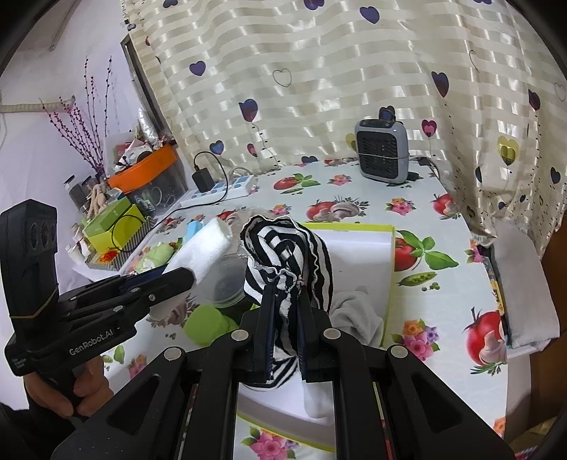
1. Estimate the camera's range to the surface at (207,160). Answer in centimeters.
Approx. 66.2 cm.
2. Estimate the real-world distance between the bunched striped cloth at (289,264) and the surface at (180,361). Answer in centimeters.
Approx. 7.7 cm.
3. Check whether the distance from the camera to the grey sock at (358,312) is below 7 cm. Return a boolean.
False
4. Checking: how far is the bunched striped cloth at (289,264) from my camera right now? Answer in centimeters.
Approx. 12.1 cm.
5. how far away is the surface at (337,256) from the camera in this shot
Answer in centimeters.
Approx. 30.9 cm.
